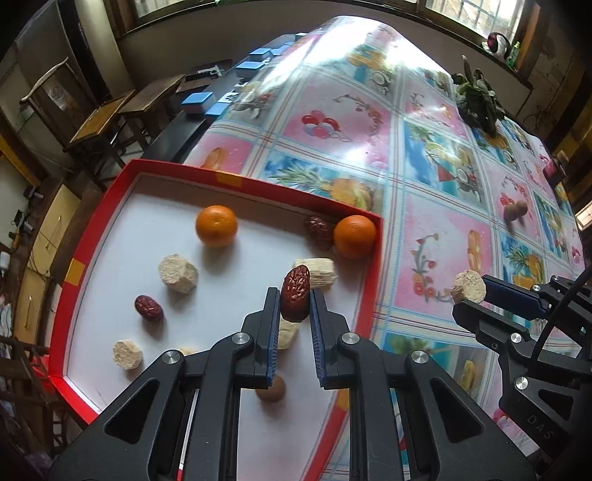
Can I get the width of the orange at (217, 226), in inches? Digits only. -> 1.3
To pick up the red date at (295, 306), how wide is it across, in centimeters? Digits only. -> 1.5
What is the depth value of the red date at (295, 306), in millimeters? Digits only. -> 114
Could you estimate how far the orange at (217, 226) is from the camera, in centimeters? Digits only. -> 16.1
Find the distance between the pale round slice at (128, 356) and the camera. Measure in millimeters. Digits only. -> 128
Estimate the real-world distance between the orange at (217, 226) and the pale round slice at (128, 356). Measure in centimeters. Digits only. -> 13.0
